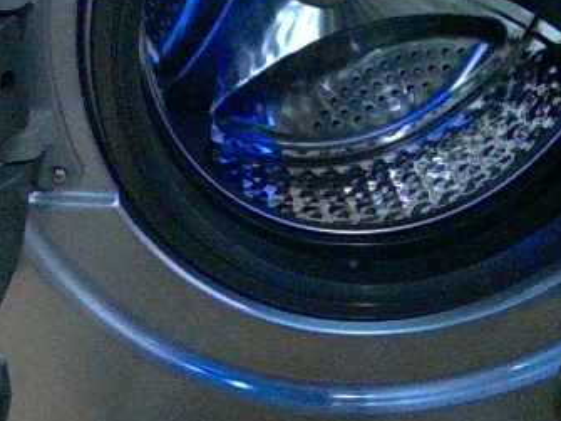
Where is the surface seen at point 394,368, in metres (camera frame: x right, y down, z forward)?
(0.087, 0.122, 0.520)

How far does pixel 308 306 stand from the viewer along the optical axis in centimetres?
50.1

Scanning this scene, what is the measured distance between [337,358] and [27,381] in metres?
0.24

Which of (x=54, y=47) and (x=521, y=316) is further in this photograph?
(x=521, y=316)

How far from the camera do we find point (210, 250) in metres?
0.47

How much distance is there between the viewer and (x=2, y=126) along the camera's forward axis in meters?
0.35

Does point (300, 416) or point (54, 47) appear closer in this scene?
point (54, 47)

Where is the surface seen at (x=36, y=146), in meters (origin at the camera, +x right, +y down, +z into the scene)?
(-0.145, -0.038, 0.388)

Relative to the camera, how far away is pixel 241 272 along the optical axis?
484 mm

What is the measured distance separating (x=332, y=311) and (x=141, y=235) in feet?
0.51

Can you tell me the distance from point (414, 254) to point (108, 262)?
23.7 cm

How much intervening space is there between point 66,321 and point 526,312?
0.34 metres

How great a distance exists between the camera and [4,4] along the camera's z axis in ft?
1.10

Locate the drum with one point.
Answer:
(380,109)

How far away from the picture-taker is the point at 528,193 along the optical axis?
51.7cm

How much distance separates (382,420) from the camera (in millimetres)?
546

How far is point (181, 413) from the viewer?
0.53 metres
